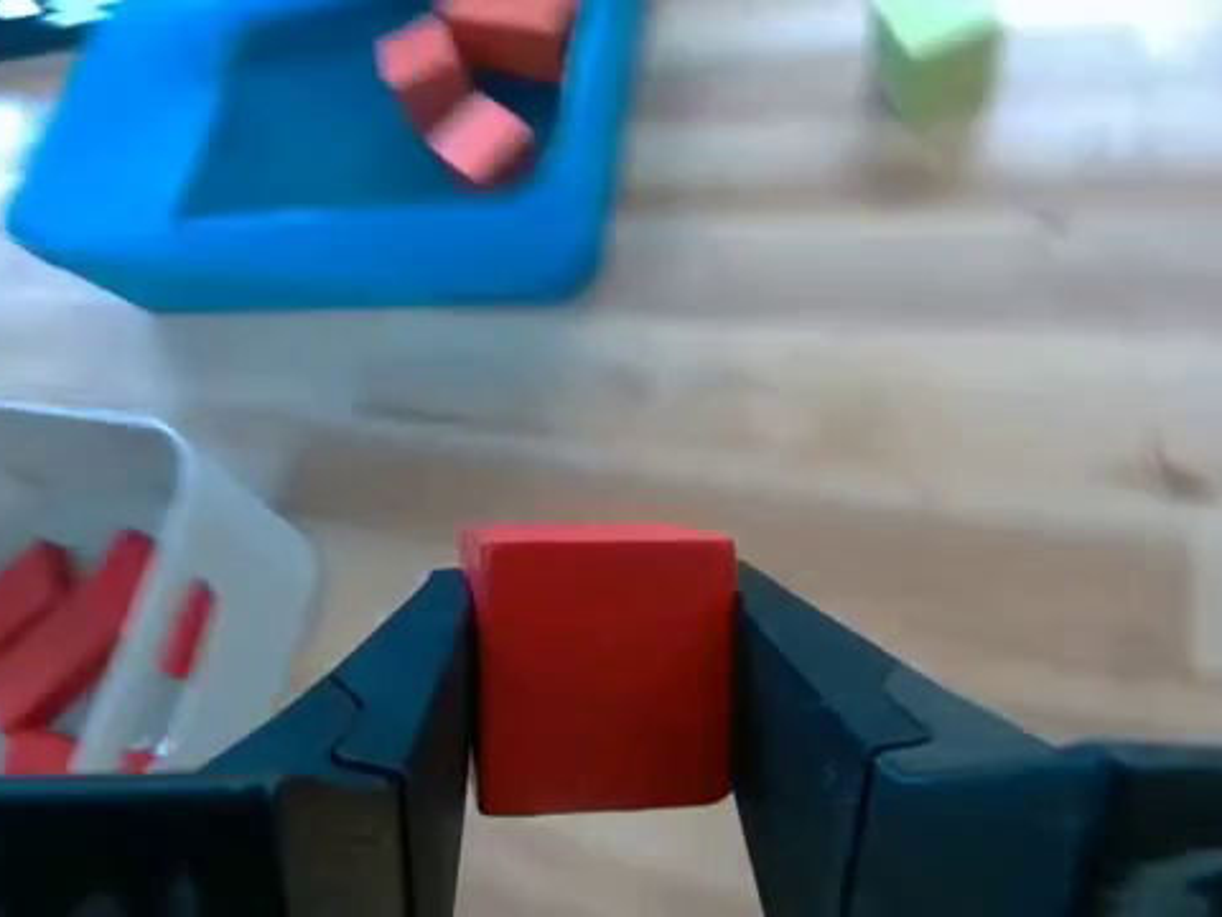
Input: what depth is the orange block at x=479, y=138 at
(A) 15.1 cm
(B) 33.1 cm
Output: B
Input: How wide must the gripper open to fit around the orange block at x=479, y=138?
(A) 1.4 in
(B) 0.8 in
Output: A
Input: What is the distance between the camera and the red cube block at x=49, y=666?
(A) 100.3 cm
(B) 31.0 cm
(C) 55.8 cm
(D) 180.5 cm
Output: B
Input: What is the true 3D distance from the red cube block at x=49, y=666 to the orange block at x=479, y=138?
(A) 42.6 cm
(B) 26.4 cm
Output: B
